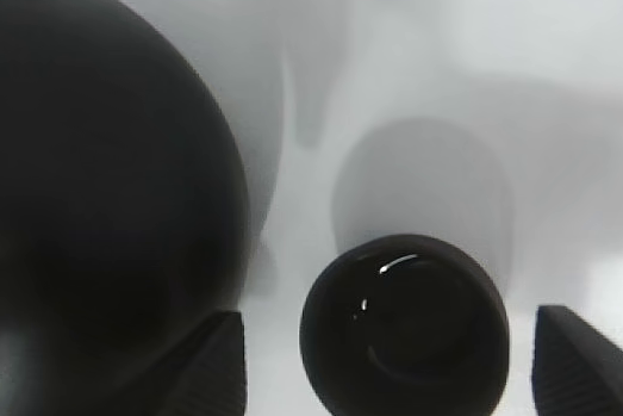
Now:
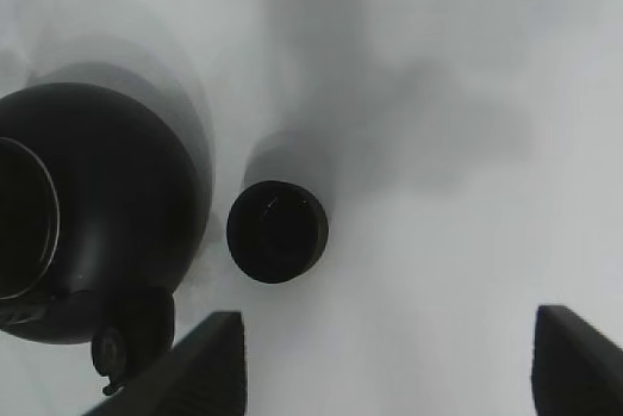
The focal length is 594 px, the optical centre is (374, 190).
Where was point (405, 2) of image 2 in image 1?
out of view
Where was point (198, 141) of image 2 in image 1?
[253, 105]
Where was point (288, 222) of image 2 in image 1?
[420, 308]
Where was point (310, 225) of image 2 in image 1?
[466, 326]
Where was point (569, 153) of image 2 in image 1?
out of view
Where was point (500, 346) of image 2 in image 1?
out of view
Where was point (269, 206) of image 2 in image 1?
[388, 273]
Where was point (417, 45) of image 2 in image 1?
out of view
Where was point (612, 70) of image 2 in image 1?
out of view
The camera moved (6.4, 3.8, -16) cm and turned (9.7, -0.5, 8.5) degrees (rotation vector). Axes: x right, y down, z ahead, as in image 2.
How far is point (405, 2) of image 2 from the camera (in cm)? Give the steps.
Match in image 1: out of view, so can't triangulate
Depth by eye ≈ 30.1 cm
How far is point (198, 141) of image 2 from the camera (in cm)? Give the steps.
Match in image 1: (253, 105)
Lens distortion: small
With the camera's turn undone = (253, 105) rotated by (-9.7, 0.5, -8.5) degrees = (256, 224)
Disparity in y = 224 − 141 = 83 px
Pixels from centre = 224 − 190 = 34 px
Depth = (focal length × move down − pixels from centre × move ahead) / disparity = (594 × 3.8 − 34 × (-16)) / 83 = (2257.2 − (-544)) / 83 = 2801.2 / 83 = 33.7 cm
